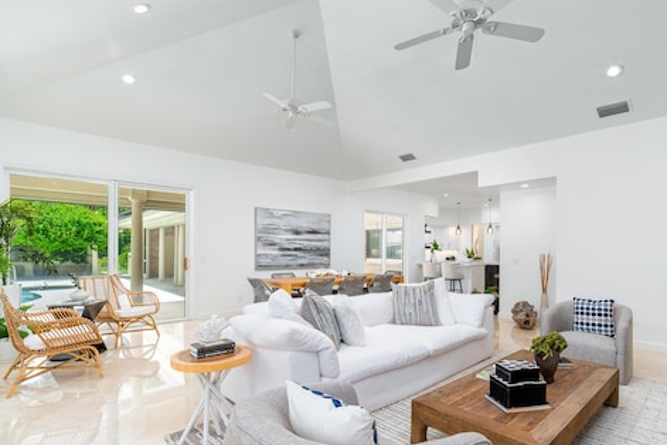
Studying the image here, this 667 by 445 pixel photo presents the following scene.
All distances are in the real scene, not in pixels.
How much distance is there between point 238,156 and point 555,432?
21.7 feet

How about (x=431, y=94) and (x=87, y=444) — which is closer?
(x=87, y=444)

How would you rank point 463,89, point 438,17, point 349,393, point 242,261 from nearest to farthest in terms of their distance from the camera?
1. point 349,393
2. point 438,17
3. point 463,89
4. point 242,261

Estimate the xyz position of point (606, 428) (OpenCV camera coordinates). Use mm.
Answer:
(1887, 1422, 2394)

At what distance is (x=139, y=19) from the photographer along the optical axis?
3.88 meters

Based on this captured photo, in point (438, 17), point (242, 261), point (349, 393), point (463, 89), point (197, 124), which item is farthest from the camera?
point (242, 261)

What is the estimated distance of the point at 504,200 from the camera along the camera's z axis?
6.66 m

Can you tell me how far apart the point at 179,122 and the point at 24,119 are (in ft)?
5.89

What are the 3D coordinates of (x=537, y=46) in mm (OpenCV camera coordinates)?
(2142, -1835, 3985)

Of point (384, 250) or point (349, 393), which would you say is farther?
point (384, 250)

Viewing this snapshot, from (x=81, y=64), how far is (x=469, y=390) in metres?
5.08

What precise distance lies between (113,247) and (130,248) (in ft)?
0.83

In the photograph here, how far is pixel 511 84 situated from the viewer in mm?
4566

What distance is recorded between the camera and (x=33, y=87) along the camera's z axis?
509 cm

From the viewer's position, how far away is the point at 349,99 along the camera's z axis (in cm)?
594

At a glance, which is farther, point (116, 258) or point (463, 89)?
point (116, 258)

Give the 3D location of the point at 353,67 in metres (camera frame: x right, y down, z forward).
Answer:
(0.29, -2.01, 5.24)

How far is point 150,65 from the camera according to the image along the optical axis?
5042 mm

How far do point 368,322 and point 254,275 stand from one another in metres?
4.04

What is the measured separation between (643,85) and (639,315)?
8.76 feet

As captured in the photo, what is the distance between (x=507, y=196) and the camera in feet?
21.7

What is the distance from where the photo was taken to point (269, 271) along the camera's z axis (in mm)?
7764

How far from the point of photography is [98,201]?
20.6ft
